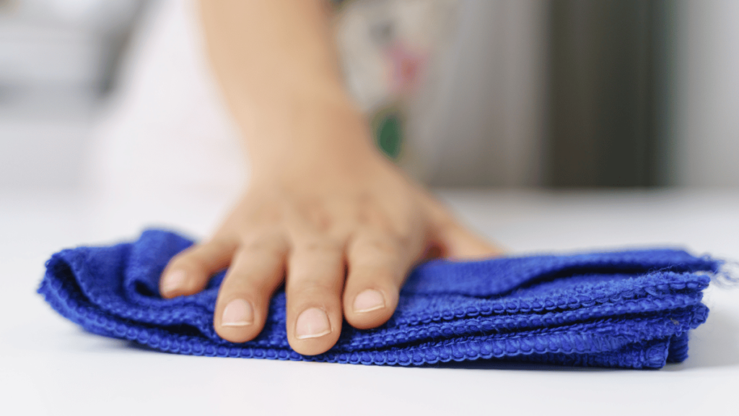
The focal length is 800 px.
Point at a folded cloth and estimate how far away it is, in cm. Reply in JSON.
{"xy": [426, 307], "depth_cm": 26.2}
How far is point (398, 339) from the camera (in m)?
0.255
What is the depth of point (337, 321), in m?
0.260
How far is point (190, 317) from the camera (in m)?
0.263
